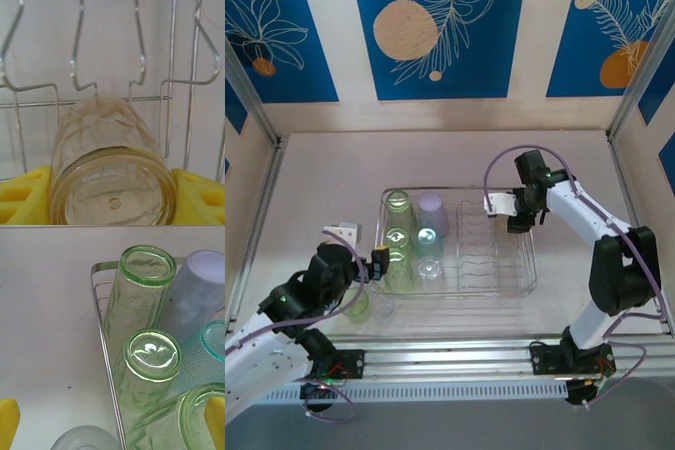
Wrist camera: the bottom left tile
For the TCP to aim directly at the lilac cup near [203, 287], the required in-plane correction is 10.4cm right and 3.4cm up.
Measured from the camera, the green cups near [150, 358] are 18.9cm away.
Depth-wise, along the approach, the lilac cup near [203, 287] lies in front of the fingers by 14.4cm.
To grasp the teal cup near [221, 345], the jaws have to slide right.
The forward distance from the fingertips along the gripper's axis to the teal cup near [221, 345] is 10.5cm.
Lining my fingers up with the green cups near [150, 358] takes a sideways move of 4.1cm right.
